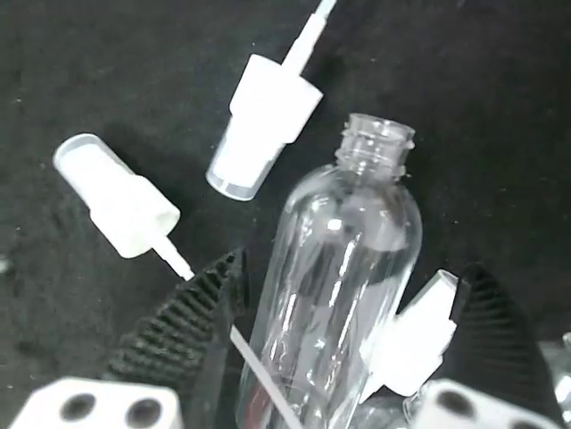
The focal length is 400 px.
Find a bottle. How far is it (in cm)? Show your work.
Location: (348, 245)
Edges: (285, 397), (394, 121)
Size in pixels = sqrt((394 - 285)^2 + (397 - 121)^2) = 297 px
Real size: about 8.6 cm
Depth = focal length * real size / size in pixels = 400 * 8.6 / 297 = 11.6 cm
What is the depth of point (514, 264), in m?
0.14
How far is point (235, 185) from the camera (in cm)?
12.9
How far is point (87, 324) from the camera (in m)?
0.17
